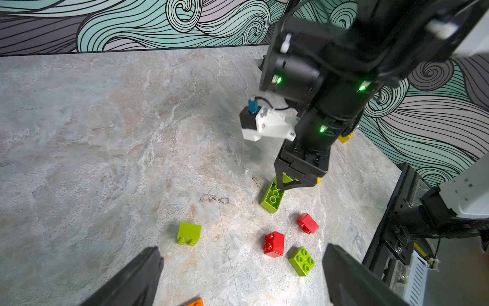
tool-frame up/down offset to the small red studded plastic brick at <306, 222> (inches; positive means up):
-6.7
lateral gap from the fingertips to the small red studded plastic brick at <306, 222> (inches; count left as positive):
-5.0
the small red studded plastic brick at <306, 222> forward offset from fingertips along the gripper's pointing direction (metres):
0.180
